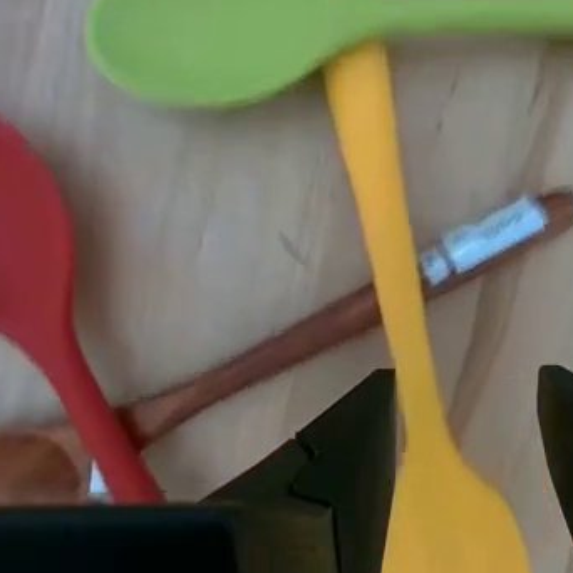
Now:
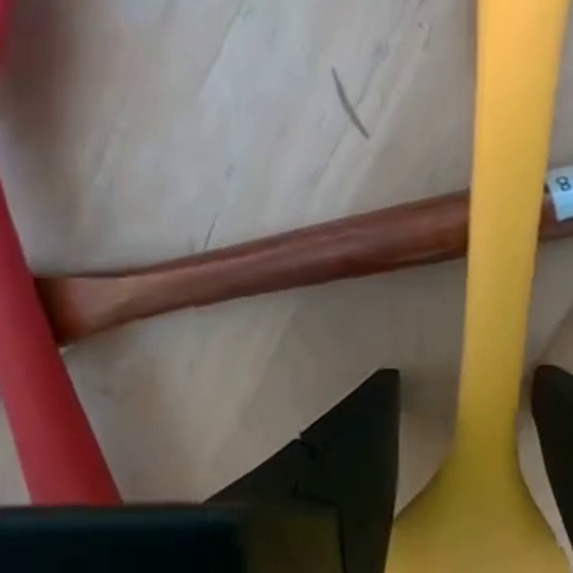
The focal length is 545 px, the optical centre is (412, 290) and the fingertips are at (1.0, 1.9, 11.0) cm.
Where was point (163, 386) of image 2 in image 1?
[213, 461]
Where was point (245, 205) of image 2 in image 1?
[241, 330]
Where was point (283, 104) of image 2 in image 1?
[251, 263]
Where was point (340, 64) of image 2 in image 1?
[282, 229]
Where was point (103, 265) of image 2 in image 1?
[156, 390]
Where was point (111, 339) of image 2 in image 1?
[172, 438]
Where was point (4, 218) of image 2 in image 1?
[92, 377]
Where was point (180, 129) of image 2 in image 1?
[189, 295]
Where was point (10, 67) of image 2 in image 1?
[75, 285]
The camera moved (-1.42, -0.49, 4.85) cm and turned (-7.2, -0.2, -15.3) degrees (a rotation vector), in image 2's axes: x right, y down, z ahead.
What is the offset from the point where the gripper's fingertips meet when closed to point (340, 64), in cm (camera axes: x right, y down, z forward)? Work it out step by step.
In image 1: (282, 229)
Lens distortion: small
Without the rotation = (282, 229) rotated by (7.2, 0.2, 15.3) degrees = (311, 126)
Shift in y = 126 - 64 = 62 px
Pixels from centre = 126 - 290 = -164 px
Depth = (focal length * move down - pixels from centre * move ahead) / shift = (545 * (-0.49) - (-164) * 4.85) / 62 = (-267.05 - (-795.4)) / 62 = 528.35 / 62 = 8.5 cm
Right of the camera = (x - centre x) * depth / focal length = (340 - 412) * 8.5 / 545 = -1.1 cm
Down from the camera = (y - centre y) * depth / focal length = (64 - 290) * 8.5 / 545 = -3.5 cm
From the fingertips = (right, down, depth) - fingertips = (-1.1, -3.5, 8.5) - (1.0, 1.9, 11.0) = (-2.1, -5.4, -2.5) cm
Would the fingertips close on that exact spot? no
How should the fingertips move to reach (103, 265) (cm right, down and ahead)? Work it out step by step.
In image 1: (156, 390)
Lens distortion: small
Without the rotation = (156, 390) rotated by (7.2, 0.2, 15.3) degrees = (152, 251)
Shift in x = 152 - 103 = 49 px
Pixels from centre = 152 - 412 = -260 px
Depth = (focal length * move right - pixels from centre * move ahead) / shift = (545 * (-1.42) - (-260) * 4.85) / 49 = (-773.9 - (-1261)) / 49 = 487.1 / 49 = 9.9 cm
Right of the camera = (x - centre x) * depth / focal length = (103 - 412) * 9.9 / 545 = -5.6 cm
Down from the camera = (y - centre y) * depth / focal length = (265 - 290) * 9.9 / 545 = -0.5 cm
From the fingertips = (right, down, depth) - fingertips = (-5.6, -0.5, 9.9) - (1.0, 1.9, 11.0) = (-6.6, -2.4, -1.1) cm
Would the fingertips close on that exact spot? no
